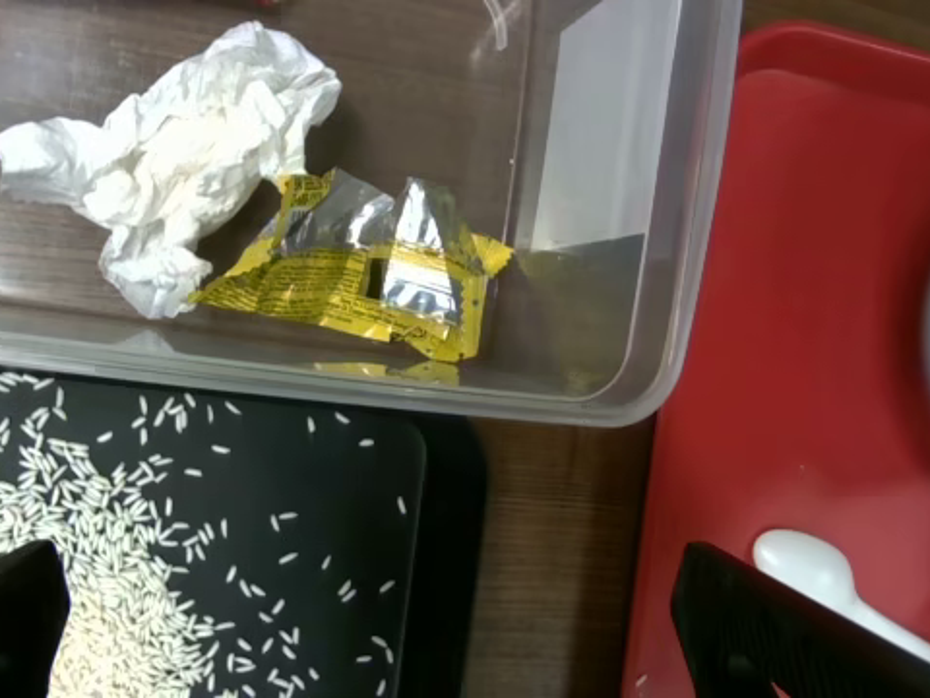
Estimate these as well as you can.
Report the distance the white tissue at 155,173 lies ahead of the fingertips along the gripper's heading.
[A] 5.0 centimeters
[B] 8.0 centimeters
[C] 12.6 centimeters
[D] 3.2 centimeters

[C] 12.6 centimeters

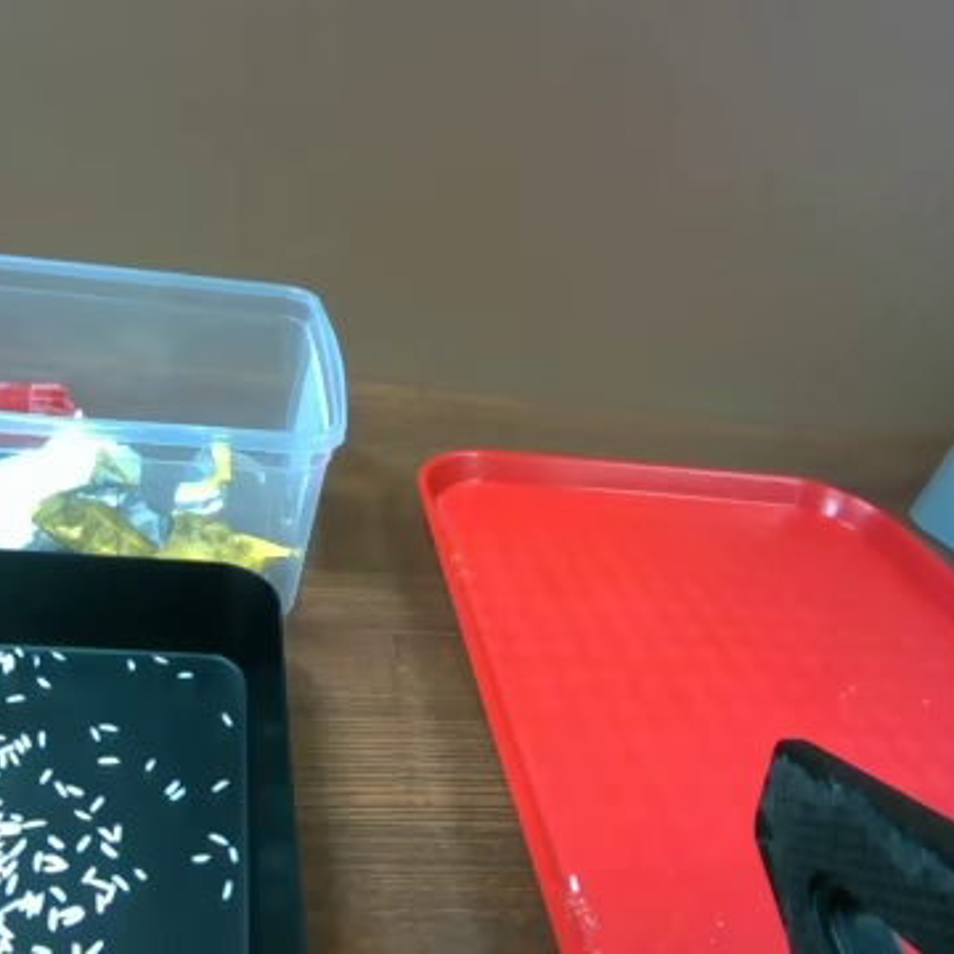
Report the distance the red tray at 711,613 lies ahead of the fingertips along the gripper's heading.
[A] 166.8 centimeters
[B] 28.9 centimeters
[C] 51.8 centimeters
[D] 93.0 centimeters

[B] 28.9 centimeters

